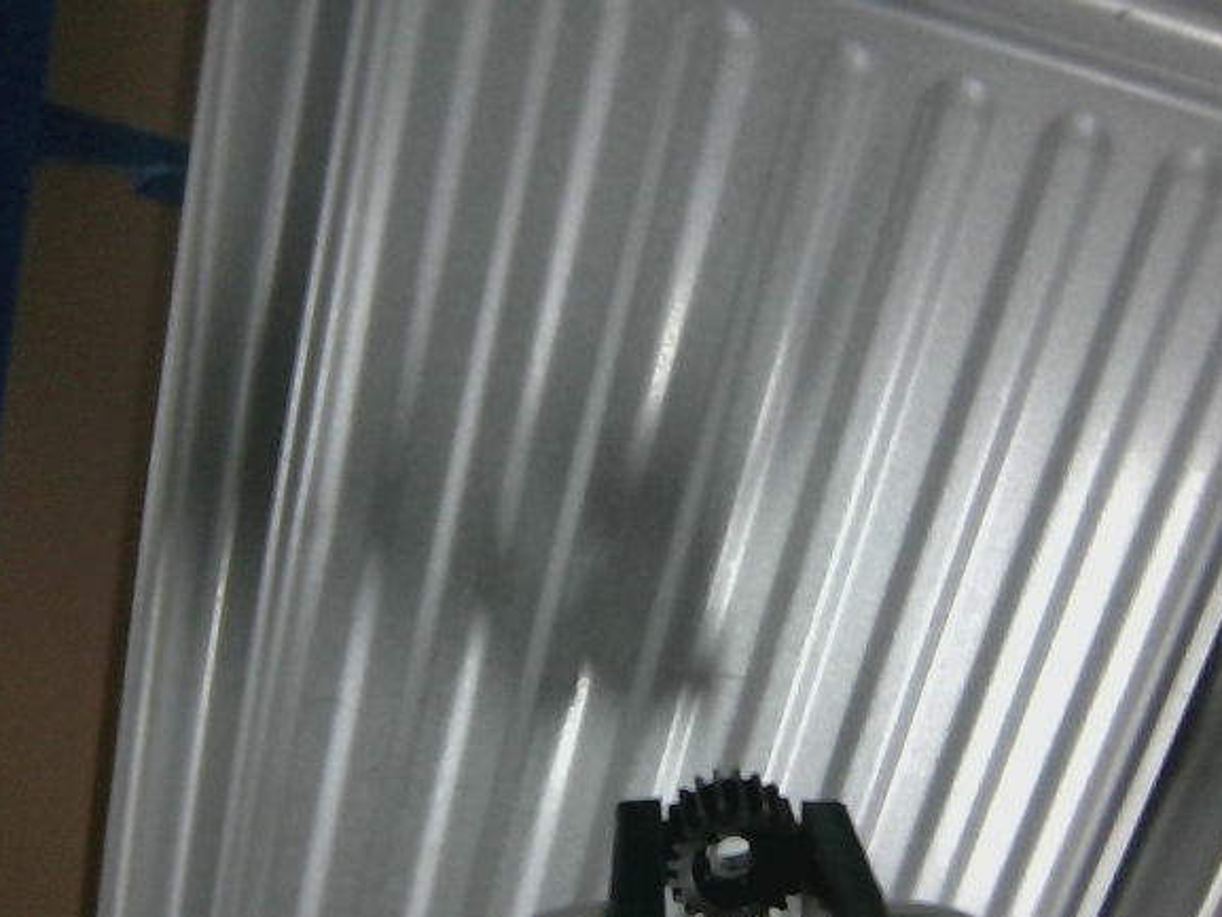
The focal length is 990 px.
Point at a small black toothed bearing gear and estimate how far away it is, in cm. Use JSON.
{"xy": [731, 826], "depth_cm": 14.4}
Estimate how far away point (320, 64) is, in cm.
14.8
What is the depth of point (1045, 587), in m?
0.176
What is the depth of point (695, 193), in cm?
15.7
